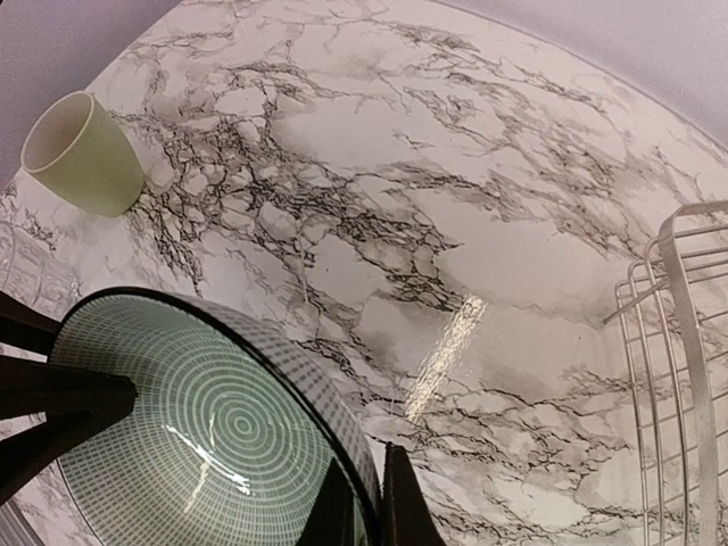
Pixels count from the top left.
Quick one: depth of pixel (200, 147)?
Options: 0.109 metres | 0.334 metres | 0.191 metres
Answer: 0.334 metres
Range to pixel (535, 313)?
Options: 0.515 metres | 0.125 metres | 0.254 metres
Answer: 0.254 metres
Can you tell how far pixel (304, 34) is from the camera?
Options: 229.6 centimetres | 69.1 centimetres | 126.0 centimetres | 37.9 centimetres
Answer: 37.9 centimetres
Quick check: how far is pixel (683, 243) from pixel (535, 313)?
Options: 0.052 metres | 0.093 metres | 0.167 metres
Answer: 0.167 metres
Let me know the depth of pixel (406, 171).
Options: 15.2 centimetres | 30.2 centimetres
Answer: 30.2 centimetres
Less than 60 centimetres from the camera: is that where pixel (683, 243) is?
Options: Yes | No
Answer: Yes
